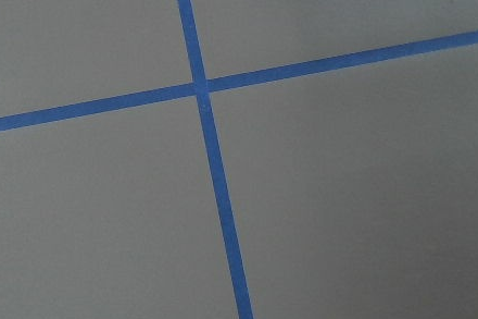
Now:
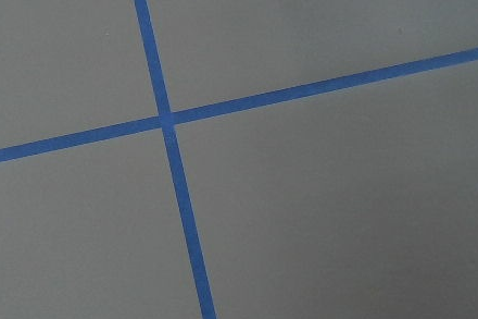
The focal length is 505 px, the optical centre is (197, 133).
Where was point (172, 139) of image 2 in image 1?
[206, 108]
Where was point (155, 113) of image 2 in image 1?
[190, 80]
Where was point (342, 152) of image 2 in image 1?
[385, 127]
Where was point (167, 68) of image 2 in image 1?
[203, 32]
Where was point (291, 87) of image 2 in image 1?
[333, 56]
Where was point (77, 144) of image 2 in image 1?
[108, 109]
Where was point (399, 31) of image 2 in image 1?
[450, 0]
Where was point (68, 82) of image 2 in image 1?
[100, 44]
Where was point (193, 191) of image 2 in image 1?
[228, 162]
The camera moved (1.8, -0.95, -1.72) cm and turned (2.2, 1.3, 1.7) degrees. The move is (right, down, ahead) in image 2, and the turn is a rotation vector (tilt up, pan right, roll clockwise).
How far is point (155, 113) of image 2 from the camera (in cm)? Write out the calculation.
Same point in image 1: (190, 80)
Lens distortion: small
Corrected for the turn = (190, 80) rotated by (-2.2, -1.3, -1.7) degrees = (177, 100)
Shift in x = 177 - 155 = 22 px
Pixels from centre = 177 - 197 = -20 px
Depth = (focal length * move right - pixels from centre * move ahead) / shift = (505 * 1.8 - (-20) * (-1.72)) / 22 = (909 - 34.4) / 22 = 874.6 / 22 = 39.8 cm
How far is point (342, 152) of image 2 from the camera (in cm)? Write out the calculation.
Same point in image 1: (385, 127)
Lens distortion: small
Corrected for the turn = (385, 127) rotated by (-2.2, -1.3, -1.7) degrees = (372, 141)
Shift in x = 372 - 342 = 30 px
Pixels from centre = 372 - 197 = 175 px
Depth = (focal length * move right - pixels from centre * move ahead) / shift = (505 * 1.8 - 175 * (-1.72)) / 30 = (909 - (-301)) / 30 = 1210 / 30 = 40.3 cm
